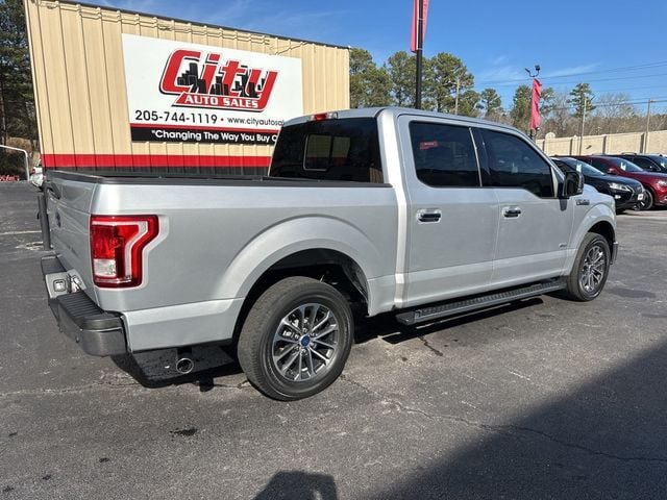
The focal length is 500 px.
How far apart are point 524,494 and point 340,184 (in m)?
2.12

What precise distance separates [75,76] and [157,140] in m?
1.84

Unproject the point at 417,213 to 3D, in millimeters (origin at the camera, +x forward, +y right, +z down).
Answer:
(3803, 635, -280)

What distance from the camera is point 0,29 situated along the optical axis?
131ft

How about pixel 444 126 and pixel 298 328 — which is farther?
pixel 444 126

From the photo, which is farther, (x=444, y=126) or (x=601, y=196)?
(x=601, y=196)

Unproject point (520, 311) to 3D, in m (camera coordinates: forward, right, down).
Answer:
(5.48, 2.04, 0.68)

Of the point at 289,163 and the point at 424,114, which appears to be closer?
the point at 424,114

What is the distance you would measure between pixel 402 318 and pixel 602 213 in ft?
10.8

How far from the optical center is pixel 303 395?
343 centimetres

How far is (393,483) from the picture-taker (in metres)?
2.55

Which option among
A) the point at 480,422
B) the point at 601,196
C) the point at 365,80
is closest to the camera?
the point at 480,422

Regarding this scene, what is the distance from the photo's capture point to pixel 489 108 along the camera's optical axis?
79.2 meters

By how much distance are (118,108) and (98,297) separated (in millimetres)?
8104

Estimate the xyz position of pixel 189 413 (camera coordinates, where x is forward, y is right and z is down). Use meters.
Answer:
(3.26, -0.94, 1.06)

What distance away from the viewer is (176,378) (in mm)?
3764

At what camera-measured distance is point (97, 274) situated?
8.82 ft

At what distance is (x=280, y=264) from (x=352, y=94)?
159 ft

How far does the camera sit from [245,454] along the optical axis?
2.80 meters

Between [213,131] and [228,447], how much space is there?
30.0 feet

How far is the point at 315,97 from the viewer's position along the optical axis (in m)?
12.4

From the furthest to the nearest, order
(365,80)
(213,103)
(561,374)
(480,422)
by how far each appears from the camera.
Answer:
1. (365,80)
2. (213,103)
3. (561,374)
4. (480,422)

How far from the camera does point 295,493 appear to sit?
248 centimetres
